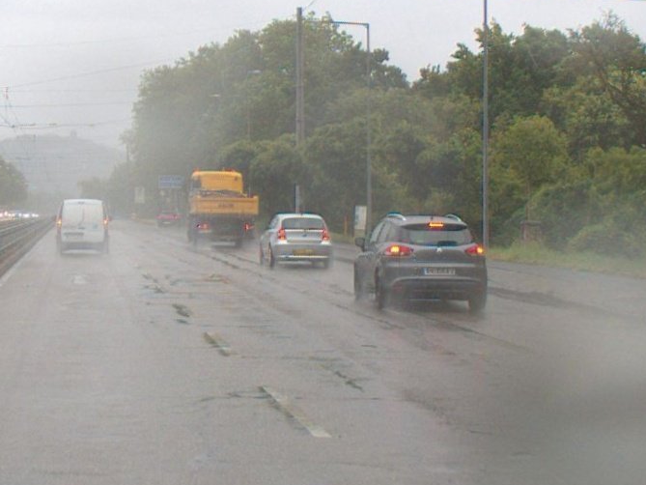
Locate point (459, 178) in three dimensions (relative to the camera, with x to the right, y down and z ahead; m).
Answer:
(4.66, -2.13, 55.16)

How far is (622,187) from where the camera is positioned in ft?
157

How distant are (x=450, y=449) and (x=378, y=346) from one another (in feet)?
25.6

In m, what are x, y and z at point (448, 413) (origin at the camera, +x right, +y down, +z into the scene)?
(0.94, 1.24, 12.07)

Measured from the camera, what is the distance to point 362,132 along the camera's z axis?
66.8 m

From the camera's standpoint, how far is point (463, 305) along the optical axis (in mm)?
24155

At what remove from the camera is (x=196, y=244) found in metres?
62.7

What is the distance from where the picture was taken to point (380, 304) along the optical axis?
79.8 feet

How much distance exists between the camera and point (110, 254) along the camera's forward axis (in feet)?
163

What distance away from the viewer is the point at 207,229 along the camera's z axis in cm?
6255

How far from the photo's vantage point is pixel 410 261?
24.2 meters

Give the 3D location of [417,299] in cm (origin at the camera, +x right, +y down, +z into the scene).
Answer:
(129, 74, 2192)

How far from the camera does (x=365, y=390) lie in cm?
1347
